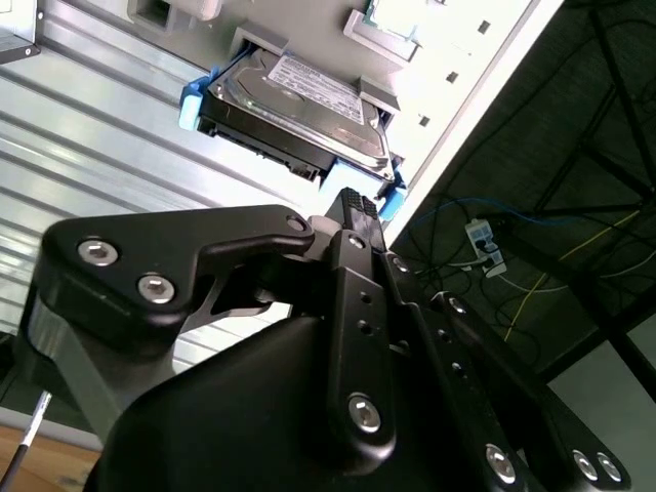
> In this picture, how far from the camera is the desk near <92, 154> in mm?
368mm
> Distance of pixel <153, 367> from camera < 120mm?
yep
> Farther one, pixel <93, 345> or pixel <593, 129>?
pixel <593, 129>
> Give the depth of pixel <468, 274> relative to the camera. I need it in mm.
1438mm
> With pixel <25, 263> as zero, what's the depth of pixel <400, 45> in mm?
-148mm
